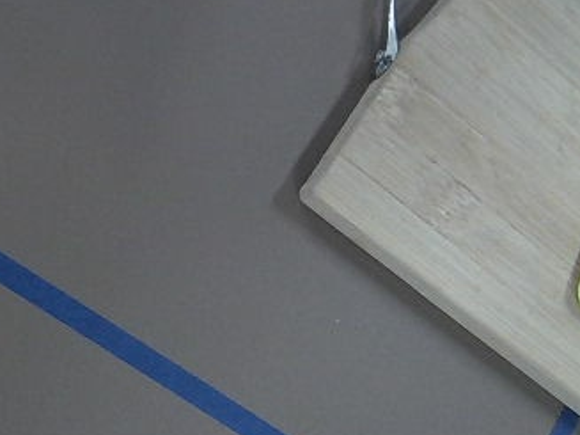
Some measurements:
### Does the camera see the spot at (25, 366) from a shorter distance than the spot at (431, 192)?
Yes

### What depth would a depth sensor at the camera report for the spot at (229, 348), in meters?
0.322 m

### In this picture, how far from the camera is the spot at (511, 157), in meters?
0.360 m

